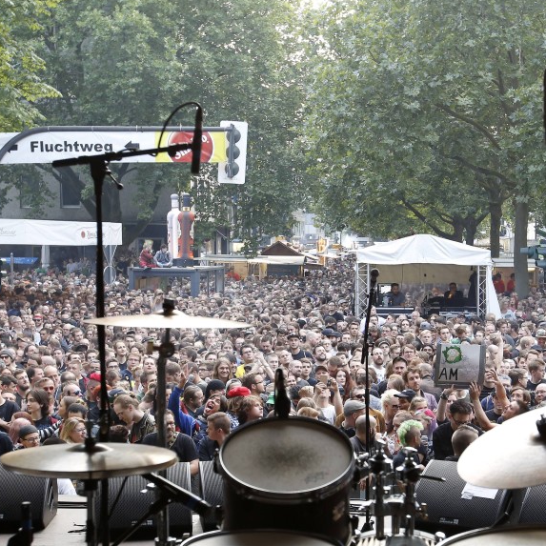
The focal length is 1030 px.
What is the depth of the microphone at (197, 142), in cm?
448.4
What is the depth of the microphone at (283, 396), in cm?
513.3
